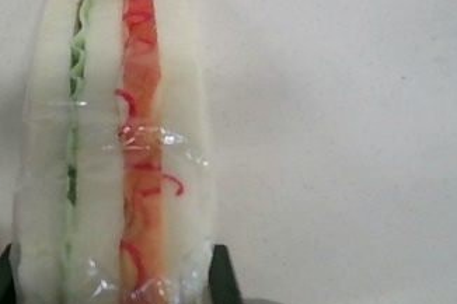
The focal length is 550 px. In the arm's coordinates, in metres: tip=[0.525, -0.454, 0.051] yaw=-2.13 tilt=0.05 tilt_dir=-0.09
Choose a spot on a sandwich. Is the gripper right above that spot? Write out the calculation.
Sandwich: at (115, 159)
Where the gripper would land: (120, 269)
Error right in the picture ≈ 0.001 m
Error up in the picture ≈ 0.037 m
Picture right, in the arm's axes = (cos(yaw), sin(yaw)) = (cos(-2.13), sin(-2.13)) = (-0.531, -0.848)
Picture up, in the arm's axes = (-sin(yaw), cos(yaw)) = (0.848, -0.531)
Move = error right × picture right + error up × picture up = 0.001 × (-0.531, -0.848) + 0.037 × (0.848, -0.531) = (0.031, -0.020) m
Goal = tip + move = (0.525, -0.454) + (0.031, -0.020) = (0.556, -0.474) m
Length of the move = √(0.031² + (-0.020)²) = 0.037 m
Lined up (within 0.02 m)? 0.037 ≥ 0.02, so no
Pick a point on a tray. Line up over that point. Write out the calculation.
Tray: at (367, 3)
Where the gripper would land: (120, 269)
Error right in the picture ≈ 0.088 m
Error up in the picture ≈ 0.080 m
Picture right, in the arm's axes = (cos(yaw), sin(yaw)) = (cos(-2.13), sin(-2.13)) = (-0.531, -0.848)
Picture up, in the arm's axes = (-sin(yaw), cos(yaw)) = (0.848, -0.531)
Move = error right × picture right + error up × picture up = 0.088 × (-0.531, -0.848) + 0.080 × (0.848, -0.531) = (0.021, -0.117) m
Goal = tip + move = (0.525, -0.454) + (0.021, -0.117) = (0.546, -0.571) m
Length of the move = √(0.021² + (-0.117)²) = 0.119 m
Lined up already (within 0.02 m)? 0.119 ≥ 0.02, so no
